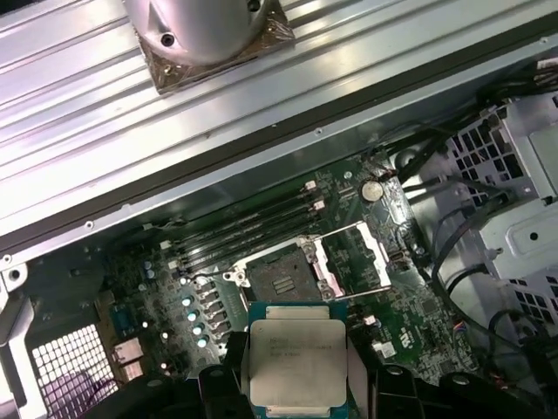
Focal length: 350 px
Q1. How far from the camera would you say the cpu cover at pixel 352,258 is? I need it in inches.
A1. Approximately 13.1 inches.

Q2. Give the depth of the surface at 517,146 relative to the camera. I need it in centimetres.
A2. 25.9 centimetres.

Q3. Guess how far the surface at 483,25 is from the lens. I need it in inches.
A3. 14.4 inches.

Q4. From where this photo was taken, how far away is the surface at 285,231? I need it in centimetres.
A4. Somewhere near 33.4 centimetres.

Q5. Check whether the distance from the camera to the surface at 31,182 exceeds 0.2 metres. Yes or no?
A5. Yes

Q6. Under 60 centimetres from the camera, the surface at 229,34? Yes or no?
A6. Yes

